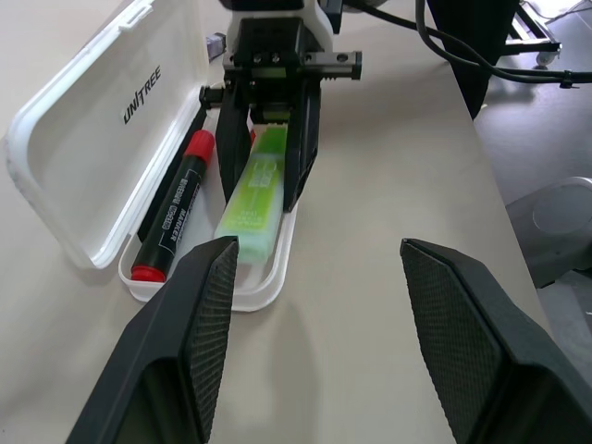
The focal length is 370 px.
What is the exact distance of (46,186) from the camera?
0.128 metres

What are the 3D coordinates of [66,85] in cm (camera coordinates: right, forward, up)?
(-8.0, 12.5, 4.8)

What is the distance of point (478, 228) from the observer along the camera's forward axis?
0.199 metres

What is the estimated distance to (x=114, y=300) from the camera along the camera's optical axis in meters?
0.191

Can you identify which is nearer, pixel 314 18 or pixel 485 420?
pixel 485 420

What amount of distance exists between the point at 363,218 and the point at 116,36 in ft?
0.483

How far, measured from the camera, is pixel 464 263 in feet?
0.253

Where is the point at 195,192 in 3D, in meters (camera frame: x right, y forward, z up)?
(-0.059, 0.215, 0.019)

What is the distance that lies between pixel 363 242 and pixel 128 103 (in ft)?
0.453

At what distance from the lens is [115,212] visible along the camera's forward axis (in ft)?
0.589

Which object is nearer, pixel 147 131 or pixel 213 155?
pixel 147 131

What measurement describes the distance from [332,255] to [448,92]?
6.85 inches

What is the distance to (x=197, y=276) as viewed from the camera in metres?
0.074

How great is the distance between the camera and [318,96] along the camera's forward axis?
197 mm

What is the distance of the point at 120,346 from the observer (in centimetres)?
6.2

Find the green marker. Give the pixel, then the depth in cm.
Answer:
(254, 197), 17.2 cm

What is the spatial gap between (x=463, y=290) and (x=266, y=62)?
15.5 centimetres

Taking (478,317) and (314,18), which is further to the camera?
(314,18)
